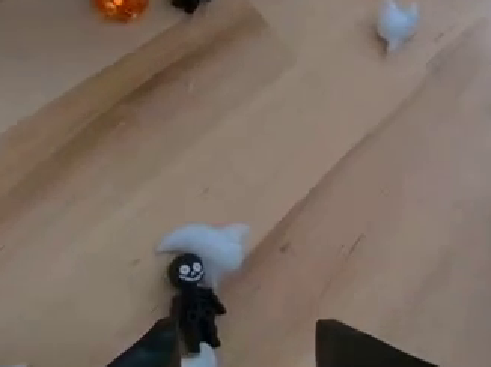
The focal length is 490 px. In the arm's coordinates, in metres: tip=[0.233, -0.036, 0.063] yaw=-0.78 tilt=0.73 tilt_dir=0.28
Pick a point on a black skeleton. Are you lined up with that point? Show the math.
Black skeleton: at (198, 306)
Spot straight below the gripper: (162, 360)
Gap right in the picture ≈ 0.009 m
Gap up in the picture ≈ 0.018 m
Picture right, in the arm's axes = (cos(yaw), sin(yaw)) = (cos(-0.78), sin(-0.78)) = (0.711, -0.703)
Picture up, in the arm's axes = (-sin(yaw), cos(yaw)) = (0.703, 0.711)
Move = gap right × picture right + gap up × picture up = 0.009 × (0.711, -0.703) + 0.018 × (0.703, 0.711) = (0.019, 0.006) m
New position = tip + move = (0.233, -0.036) + (0.019, 0.006) = (0.252, -0.030) m
Length of the move = √(0.019² + 0.006²) = 0.01992 m
Lined up (within 0.02 m)? 0.01992 < 0.02, so yes
